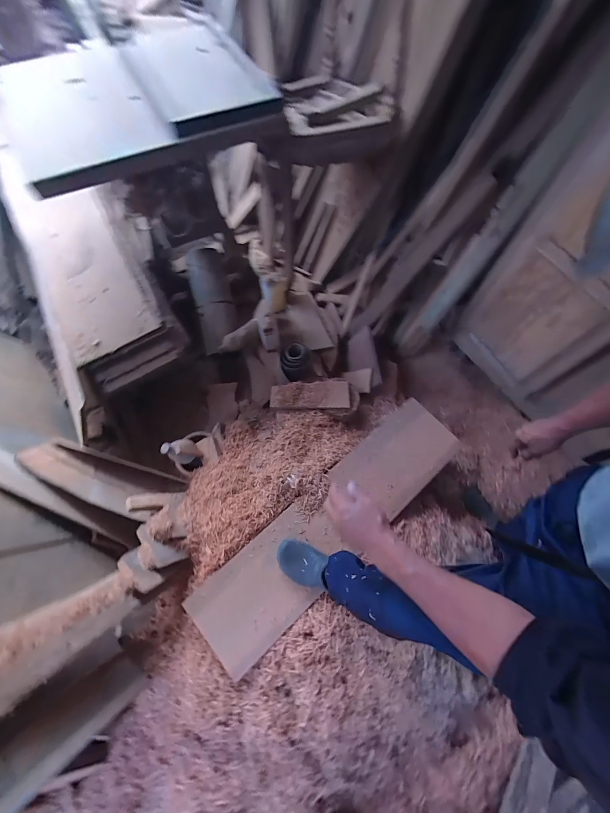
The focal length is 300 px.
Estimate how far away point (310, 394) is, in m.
1.19
